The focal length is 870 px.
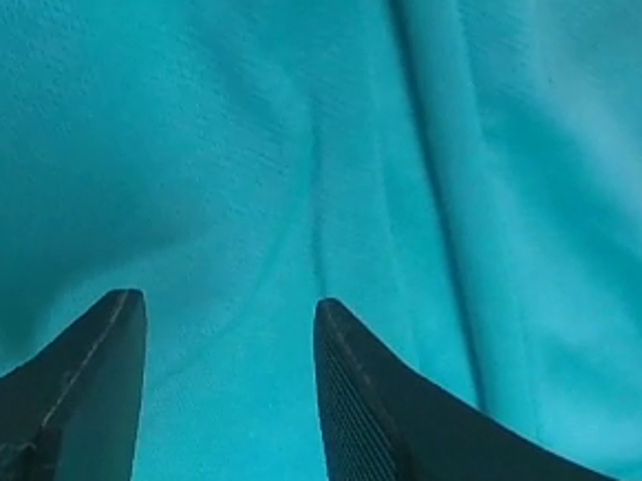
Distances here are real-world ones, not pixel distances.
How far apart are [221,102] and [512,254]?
0.321 ft

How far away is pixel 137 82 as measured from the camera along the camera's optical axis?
149 millimetres

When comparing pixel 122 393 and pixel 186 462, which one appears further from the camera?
pixel 186 462

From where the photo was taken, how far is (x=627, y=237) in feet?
0.811

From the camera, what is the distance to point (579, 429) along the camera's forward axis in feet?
0.932

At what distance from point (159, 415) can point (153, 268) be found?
38mm

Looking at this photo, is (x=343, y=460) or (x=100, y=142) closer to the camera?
(x=343, y=460)

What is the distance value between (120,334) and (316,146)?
0.067 meters

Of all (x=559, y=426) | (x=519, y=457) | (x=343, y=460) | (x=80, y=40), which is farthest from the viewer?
(x=559, y=426)

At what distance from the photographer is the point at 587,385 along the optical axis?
0.907 ft

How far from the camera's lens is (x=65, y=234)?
15.2cm

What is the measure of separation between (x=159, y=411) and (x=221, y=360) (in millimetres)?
17

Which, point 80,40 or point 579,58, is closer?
point 80,40

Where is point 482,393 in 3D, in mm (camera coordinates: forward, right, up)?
(247, 44, -42)

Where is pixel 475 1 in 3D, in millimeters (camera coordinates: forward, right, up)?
(184, 32, 50)

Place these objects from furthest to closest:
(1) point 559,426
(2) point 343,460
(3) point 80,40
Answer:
(1) point 559,426, (3) point 80,40, (2) point 343,460

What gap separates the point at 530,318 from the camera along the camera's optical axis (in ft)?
0.797

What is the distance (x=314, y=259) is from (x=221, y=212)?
0.029 m

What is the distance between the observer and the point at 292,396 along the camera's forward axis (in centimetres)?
20.6

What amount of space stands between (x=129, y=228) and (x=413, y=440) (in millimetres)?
88

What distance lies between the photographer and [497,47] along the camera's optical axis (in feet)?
0.629

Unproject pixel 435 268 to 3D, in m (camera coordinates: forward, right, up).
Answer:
(0.216, 0.027, -0.007)

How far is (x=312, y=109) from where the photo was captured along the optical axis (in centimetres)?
17.3
